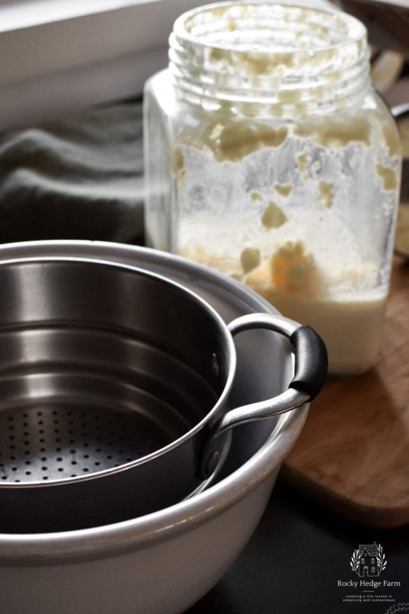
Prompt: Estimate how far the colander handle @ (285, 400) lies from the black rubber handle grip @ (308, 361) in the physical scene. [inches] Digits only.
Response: 1.6

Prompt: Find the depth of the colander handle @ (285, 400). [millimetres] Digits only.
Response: 856

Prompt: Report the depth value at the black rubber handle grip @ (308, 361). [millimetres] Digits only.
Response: 883

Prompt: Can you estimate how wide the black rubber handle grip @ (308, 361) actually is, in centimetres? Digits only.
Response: 2.3

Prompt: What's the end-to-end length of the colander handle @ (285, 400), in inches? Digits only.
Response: 5.0

